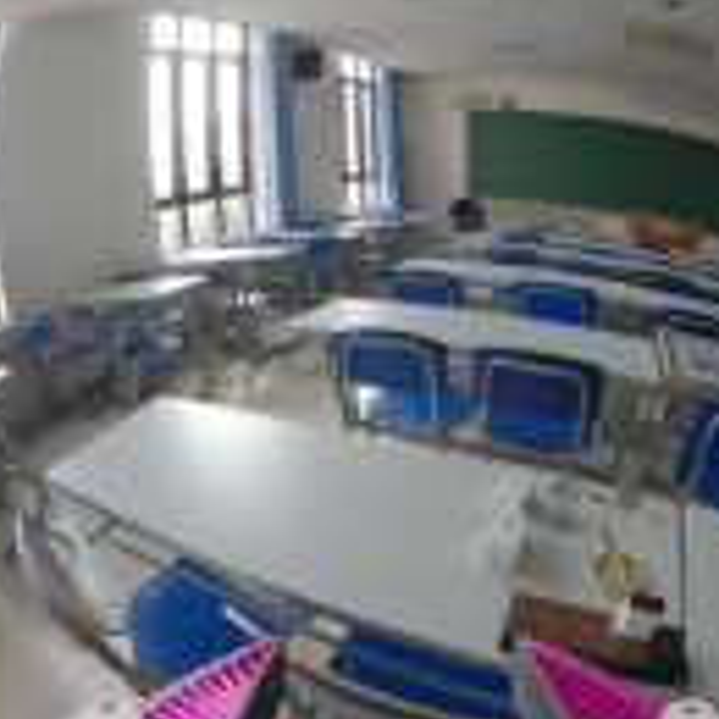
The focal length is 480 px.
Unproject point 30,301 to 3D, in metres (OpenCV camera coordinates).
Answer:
(-2.190, -0.520, 2.652)

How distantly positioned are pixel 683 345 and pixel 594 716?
1632mm

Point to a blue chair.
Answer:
(412, 677)

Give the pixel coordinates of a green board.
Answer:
(627, 168)

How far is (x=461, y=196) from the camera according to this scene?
22.889ft

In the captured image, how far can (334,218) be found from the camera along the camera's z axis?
5937 mm

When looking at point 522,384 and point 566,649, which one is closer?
point 566,649

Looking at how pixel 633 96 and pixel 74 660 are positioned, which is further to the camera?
pixel 633 96

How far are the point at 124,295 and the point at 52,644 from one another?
6.411 feet

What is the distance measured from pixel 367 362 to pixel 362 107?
6.025 metres

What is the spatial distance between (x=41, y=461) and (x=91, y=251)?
1481 mm

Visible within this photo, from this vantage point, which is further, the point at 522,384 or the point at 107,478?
the point at 522,384

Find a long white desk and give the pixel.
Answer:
(340, 500)

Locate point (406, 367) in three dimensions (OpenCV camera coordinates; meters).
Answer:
(0.143, 0.023, 1.489)

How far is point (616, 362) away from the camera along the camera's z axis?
1.292 metres

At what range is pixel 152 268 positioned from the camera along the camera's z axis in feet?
11.781

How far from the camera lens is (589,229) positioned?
6.252 meters

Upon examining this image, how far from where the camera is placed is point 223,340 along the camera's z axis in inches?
165.46

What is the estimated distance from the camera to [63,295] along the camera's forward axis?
113.91 inches

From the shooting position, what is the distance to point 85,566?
1.821 m
